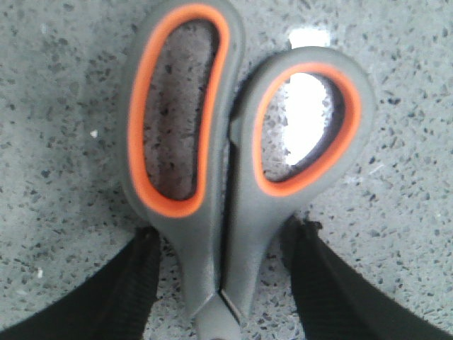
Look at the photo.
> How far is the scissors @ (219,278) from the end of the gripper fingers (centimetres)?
1.1cm
